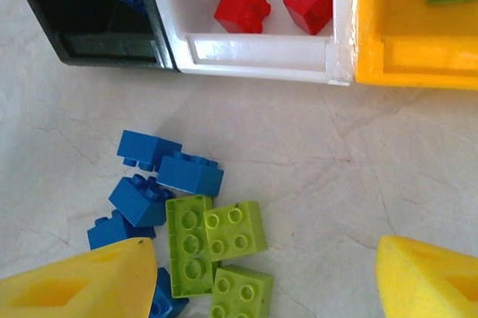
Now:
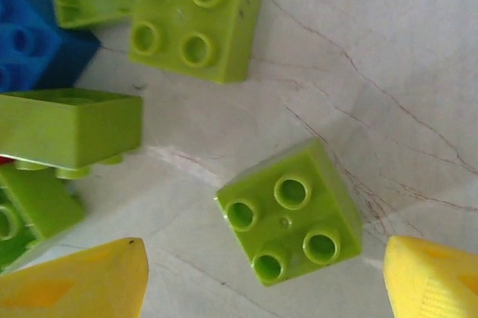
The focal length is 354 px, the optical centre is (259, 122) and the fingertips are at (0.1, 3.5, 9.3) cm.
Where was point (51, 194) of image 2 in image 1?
out of view
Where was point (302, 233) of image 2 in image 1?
out of view
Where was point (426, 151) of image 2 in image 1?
out of view
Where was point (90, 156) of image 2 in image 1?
out of view
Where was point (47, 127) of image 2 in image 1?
out of view
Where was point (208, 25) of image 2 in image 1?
[247, 309]
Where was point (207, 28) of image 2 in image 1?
[247, 310]
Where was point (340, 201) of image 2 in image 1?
out of view
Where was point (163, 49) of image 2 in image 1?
out of view
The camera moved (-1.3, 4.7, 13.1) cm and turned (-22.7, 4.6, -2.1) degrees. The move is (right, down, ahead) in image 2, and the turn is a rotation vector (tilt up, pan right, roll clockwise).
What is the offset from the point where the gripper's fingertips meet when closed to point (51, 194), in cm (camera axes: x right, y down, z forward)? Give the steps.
In image 1: out of view, so can't triangulate
Depth ~ 12.8 cm
Right of the camera = (x - centre x) * depth / focal length = (51 - 259) * 12.8 / 354 = -7.5 cm
Down from the camera = (y - centre y) * depth / focal length = (194 - 122) * 12.8 / 354 = 2.6 cm
Offset = (right, down, depth) - fingertips = (-7.5, 2.6, 12.8) - (0.1, 3.5, 9.3) = (-7.6, -0.9, 3.5) cm
Would closing now pinch that exact spot? no
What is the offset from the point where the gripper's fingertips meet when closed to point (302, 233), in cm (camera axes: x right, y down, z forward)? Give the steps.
In image 1: out of view, so can't triangulate
Depth ~ 9.6 cm
Right of the camera = (x - centre x) * depth / focal length = (302 - 259) * 9.6 / 354 = 1.2 cm
Down from the camera = (y - centre y) * depth / focal length = (233 - 122) * 9.6 / 354 = 3.0 cm
Offset = (right, down, depth) - fingertips = (1.2, 3.0, 9.6) - (0.1, 3.5, 9.3) = (1.1, -0.5, 0.3) cm
Would closing now pinch that exact spot? yes
